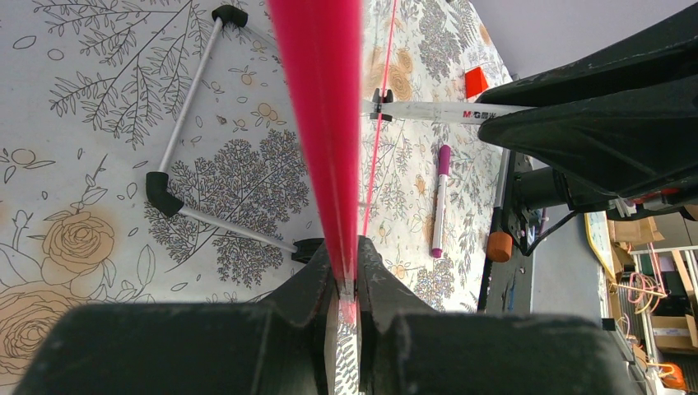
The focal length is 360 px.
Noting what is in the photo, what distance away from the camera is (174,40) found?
0.22 meters

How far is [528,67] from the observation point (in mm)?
734

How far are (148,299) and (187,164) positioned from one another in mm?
78

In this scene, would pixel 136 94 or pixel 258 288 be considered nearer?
pixel 136 94

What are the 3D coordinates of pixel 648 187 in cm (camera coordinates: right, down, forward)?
(13.9, -0.7, 16.3)

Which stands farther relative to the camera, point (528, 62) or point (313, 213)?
point (528, 62)

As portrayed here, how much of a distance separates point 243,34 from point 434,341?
0.905 ft

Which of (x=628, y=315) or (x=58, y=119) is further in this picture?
(x=628, y=315)

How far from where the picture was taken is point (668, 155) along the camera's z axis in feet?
0.49

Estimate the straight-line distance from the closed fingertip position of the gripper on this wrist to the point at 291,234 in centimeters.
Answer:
10.9

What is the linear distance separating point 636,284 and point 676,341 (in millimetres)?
545

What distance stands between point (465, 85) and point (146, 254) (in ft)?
1.62

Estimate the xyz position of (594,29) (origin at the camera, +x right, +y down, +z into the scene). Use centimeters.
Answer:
(44.9, -31.7, 64.4)

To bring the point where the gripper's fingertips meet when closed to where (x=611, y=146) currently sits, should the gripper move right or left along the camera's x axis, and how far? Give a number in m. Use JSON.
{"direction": "right", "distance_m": 0.118}

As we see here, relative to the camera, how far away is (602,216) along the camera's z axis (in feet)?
3.28

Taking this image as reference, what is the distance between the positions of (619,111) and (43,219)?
0.25 m

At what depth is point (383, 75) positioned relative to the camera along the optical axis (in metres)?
0.38

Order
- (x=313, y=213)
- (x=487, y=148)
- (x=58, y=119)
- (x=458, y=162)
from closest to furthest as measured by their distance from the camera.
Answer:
(x=58, y=119) → (x=313, y=213) → (x=458, y=162) → (x=487, y=148)

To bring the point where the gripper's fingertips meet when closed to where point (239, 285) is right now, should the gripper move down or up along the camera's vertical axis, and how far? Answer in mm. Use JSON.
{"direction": "down", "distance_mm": 33}

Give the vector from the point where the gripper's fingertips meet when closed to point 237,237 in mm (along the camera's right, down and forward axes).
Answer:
(-68, 4, 71)

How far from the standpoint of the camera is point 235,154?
9.13 inches

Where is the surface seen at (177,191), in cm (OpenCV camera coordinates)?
(-9.9, -0.6, 20.1)

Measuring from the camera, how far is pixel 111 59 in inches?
7.49

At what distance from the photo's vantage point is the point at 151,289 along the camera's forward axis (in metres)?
0.18

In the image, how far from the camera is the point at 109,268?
0.17 metres

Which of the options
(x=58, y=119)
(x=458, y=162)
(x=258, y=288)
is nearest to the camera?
(x=58, y=119)

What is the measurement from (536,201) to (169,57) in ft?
1.74
